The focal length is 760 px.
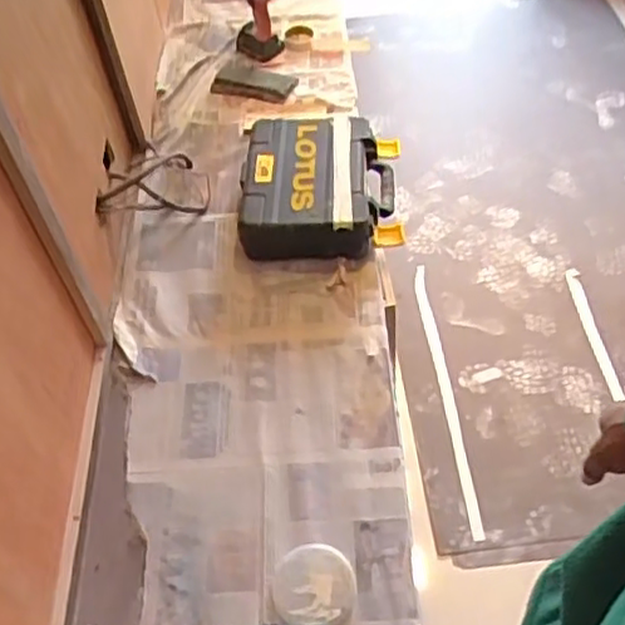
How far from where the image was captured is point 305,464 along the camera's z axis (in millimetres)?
1208

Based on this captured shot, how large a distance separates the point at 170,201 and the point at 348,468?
27.27 inches

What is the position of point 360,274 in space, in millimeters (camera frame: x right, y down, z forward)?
(90, -71, 1413)

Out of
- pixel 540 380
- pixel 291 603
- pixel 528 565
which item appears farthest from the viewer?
pixel 540 380

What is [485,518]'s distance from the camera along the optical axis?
1.886 meters

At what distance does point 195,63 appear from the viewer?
5.919 ft

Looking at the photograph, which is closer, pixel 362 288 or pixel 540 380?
pixel 362 288

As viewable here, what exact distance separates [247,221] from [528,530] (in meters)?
1.059

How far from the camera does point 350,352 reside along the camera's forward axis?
1322 millimetres

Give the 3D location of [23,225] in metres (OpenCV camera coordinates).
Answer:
(-0.410, -0.124, 1.078)

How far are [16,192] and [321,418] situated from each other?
58.2 cm

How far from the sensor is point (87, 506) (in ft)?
3.878

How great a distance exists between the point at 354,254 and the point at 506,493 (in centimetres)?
85.0

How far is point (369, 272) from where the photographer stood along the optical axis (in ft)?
4.653

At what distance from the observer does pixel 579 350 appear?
2.093m

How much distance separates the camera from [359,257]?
1418mm

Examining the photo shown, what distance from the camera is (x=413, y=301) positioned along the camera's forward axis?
2.256m

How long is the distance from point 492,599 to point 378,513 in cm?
79.5

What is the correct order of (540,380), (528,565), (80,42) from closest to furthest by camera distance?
(80,42)
(528,565)
(540,380)

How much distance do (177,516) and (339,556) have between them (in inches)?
10.19

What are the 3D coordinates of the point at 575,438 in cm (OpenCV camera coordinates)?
(67.8, 32.5, 195.8)

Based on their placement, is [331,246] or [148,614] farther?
[331,246]
